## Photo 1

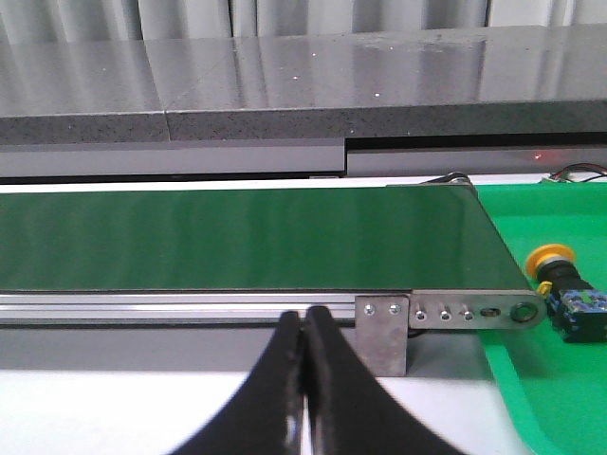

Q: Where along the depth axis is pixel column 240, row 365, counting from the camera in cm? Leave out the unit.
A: 34.0
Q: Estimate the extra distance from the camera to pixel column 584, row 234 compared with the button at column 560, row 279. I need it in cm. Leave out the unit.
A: 10.6
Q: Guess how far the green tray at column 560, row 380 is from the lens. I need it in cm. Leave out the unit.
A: 31.1
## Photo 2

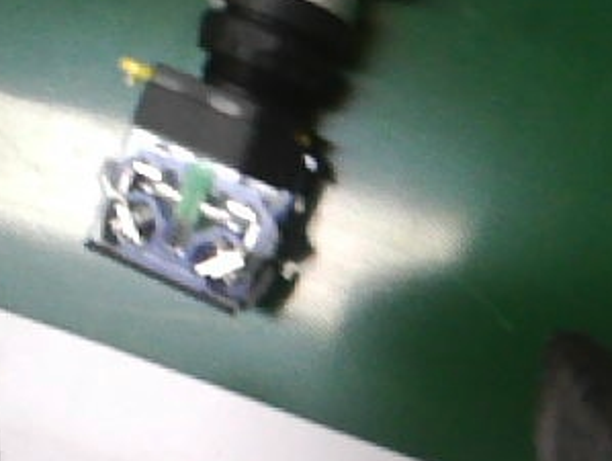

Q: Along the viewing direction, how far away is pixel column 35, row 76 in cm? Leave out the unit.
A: 22.8
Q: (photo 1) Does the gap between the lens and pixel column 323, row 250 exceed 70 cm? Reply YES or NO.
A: NO.
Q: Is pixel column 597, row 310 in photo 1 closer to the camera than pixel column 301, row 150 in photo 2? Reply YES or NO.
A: NO.
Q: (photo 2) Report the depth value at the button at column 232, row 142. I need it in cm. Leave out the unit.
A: 19.6
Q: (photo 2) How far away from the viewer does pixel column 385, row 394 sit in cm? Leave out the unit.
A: 21.4
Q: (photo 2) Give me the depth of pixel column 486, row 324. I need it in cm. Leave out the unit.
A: 21.2
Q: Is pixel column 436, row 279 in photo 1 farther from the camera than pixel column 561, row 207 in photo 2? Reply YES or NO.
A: YES.
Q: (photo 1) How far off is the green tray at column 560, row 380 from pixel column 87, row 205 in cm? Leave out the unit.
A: 39.3
